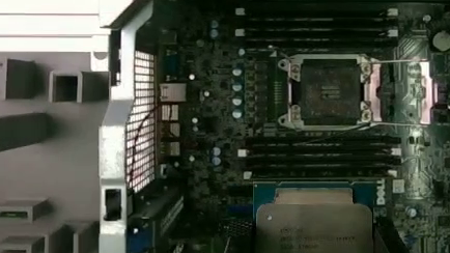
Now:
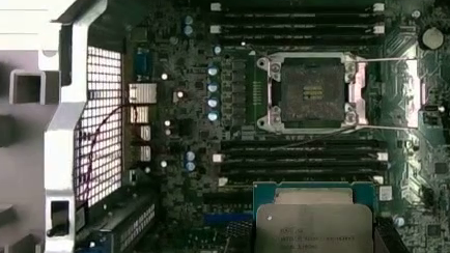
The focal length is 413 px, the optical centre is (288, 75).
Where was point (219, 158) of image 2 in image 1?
[243, 153]
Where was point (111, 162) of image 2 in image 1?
[148, 155]
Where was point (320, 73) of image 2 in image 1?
[337, 73]
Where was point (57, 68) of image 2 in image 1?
[107, 70]
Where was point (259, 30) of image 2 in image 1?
[280, 33]
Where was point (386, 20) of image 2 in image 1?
[399, 24]
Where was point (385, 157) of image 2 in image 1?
[398, 152]
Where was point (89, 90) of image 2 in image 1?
[136, 89]
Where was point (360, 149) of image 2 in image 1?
[374, 145]
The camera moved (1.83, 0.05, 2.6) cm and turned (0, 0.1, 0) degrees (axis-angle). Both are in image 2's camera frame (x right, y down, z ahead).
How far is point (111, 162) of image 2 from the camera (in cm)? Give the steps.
Match in image 1: (148, 155)
Lens distortion: small
With the camera's turn undone = (148, 155) rotated by (0, -0.1, 0) degrees = (147, 155)
Shift in x = 147 - 111 = 36 px
Pixels from centre = 147 - 288 = -141 px
Depth = (focal length * move right - pixels from centre * move ahead) / shift = (413 * 1.83 - (-141) * 2.6) / 36 = (755.79 - (-366.6)) / 36 = 1122.39 / 36 = 31.2 cm
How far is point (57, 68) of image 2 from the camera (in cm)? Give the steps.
Match in image 1: (107, 70)
Lens distortion: small
With the camera's turn undone = (107, 70) rotated by (0, -0.1, 0) degrees = (106, 70)
Shift in x = 106 - 57 = 49 px
Pixels from centre = 106 - 288 = -182 px
Depth = (focal length * move right - pixels from centre * move ahead) / shift = (413 * 1.83 - (-182) * 2.6) / 49 = (755.79 - (-473.2)) / 49 = 1228.99 / 49 = 25.1 cm
